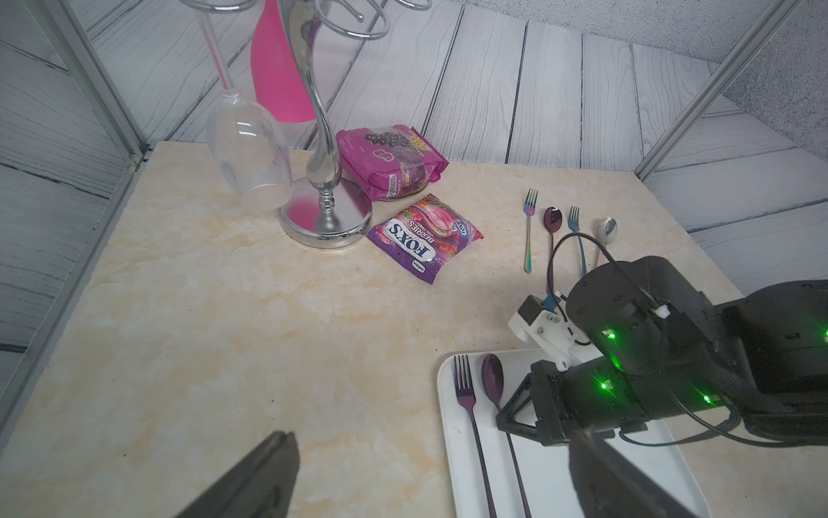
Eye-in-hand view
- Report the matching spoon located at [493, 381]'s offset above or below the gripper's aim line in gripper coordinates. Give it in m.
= 0.184 down
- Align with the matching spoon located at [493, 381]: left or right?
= right
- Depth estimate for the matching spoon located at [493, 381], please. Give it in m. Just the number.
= 0.350
